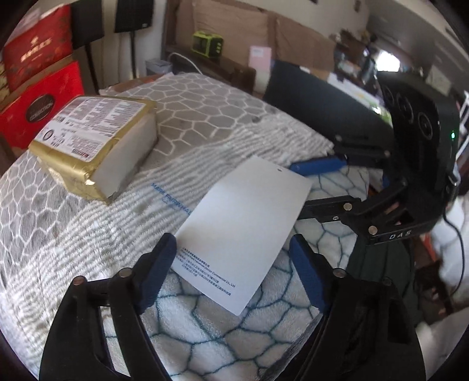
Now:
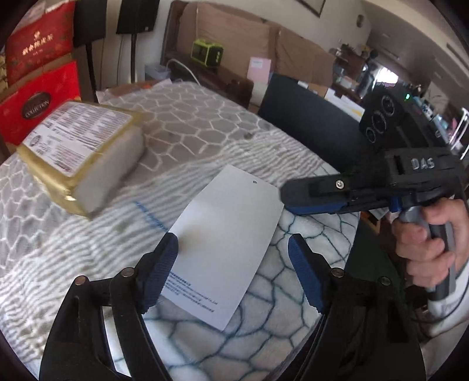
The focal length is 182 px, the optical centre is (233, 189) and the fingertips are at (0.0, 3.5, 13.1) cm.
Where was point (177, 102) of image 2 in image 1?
[184, 91]
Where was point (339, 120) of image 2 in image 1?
[344, 103]
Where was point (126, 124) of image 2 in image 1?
[140, 111]
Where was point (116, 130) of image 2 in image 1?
[131, 117]
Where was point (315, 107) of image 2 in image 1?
[319, 91]
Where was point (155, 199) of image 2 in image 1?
[172, 180]
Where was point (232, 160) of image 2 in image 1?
[243, 142]
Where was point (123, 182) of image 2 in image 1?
[139, 167]
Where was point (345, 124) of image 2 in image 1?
[350, 107]
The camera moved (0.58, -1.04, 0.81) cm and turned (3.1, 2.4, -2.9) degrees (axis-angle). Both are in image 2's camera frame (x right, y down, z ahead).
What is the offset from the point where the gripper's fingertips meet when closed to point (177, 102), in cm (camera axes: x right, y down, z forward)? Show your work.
Match in image 1: (184, 91)
Lens distortion: too large to triangulate
Depth by eye: about 26.1 cm
Right of the camera: about -9.1 cm
Down from the camera: about -14.2 cm
Offset = (right, down, depth) - fingertips = (-9.1, -14.2, 26.1) - (0.0, 3.5, 13.1) = (-9.1, -17.7, 13.0) cm
Would closing now pinch that exact spot? no
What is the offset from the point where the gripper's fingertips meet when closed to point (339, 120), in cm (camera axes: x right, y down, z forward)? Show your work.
Match in image 1: (344, 103)
Lens distortion: too large to triangulate
Depth by eye: about 24.8 cm
Right of the camera: about 17.7 cm
Down from the camera: about -11.4 cm
Offset = (right, down, depth) - fingertips = (17.7, -11.4, 24.8) - (0.0, 3.5, 13.1) = (17.7, -14.9, 11.7) cm
Would closing now pinch that exact spot? no
